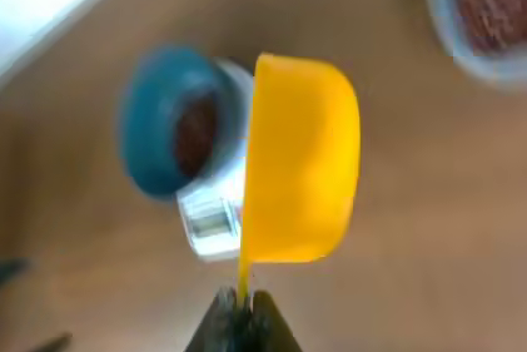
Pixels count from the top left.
Along its longest axis, the yellow scoop measures 0.05 m.
For the yellow scoop, the width is 0.03 m.
